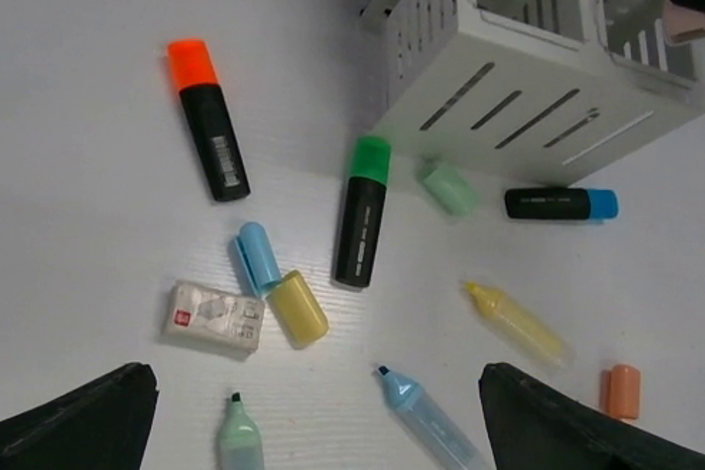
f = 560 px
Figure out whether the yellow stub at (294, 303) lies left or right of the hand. left
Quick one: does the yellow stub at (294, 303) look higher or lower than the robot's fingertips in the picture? higher
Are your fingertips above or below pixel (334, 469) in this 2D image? above
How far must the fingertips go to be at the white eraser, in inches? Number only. 7.3
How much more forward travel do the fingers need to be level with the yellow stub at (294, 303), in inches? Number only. 5.4
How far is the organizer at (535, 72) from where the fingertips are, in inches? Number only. 10.1
